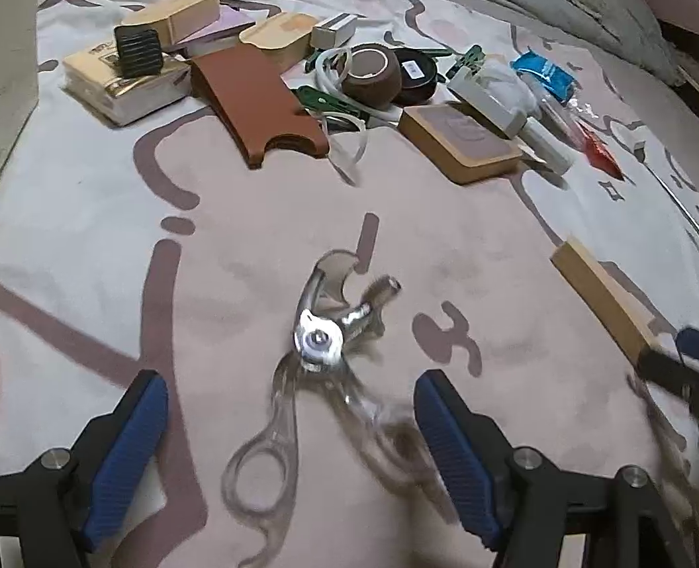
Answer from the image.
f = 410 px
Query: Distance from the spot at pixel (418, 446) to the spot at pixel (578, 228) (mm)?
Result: 199
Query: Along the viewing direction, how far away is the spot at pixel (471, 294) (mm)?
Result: 179
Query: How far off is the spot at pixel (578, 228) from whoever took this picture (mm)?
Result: 247
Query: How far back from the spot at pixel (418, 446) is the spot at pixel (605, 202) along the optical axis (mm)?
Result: 154
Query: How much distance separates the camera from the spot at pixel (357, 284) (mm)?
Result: 166
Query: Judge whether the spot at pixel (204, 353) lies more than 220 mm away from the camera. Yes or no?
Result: No
